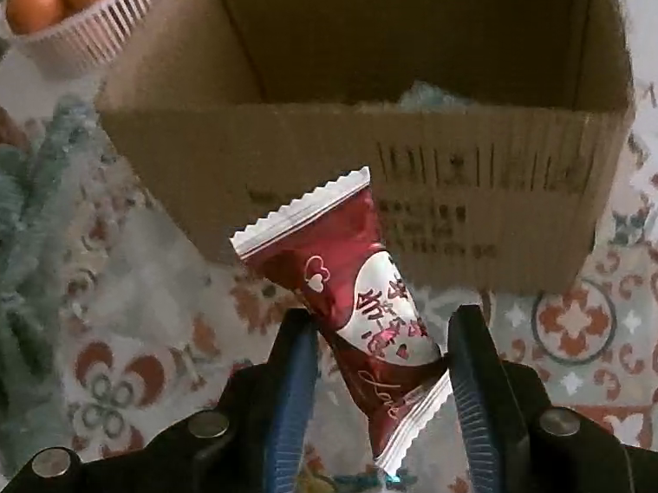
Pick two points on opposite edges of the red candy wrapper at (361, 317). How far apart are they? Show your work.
True span: about 5.9 cm
Edge pixels: (295, 200), (423, 426)
Apparent span = sqrt((423 - 295)^2 + (426 - 200)^2) = 260 px
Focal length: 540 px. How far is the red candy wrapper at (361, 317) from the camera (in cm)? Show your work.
Distance from the camera = focal length * true span / apparent span = 540 * 5.9 / 260 = 12.3 cm
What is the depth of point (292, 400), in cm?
8.9
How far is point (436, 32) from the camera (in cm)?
32.4
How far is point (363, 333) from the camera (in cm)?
10.9
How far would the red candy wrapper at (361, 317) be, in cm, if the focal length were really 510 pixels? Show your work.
Distance from the camera = focal length * true span / apparent span = 510 * 5.9 / 260 = 11.6 cm
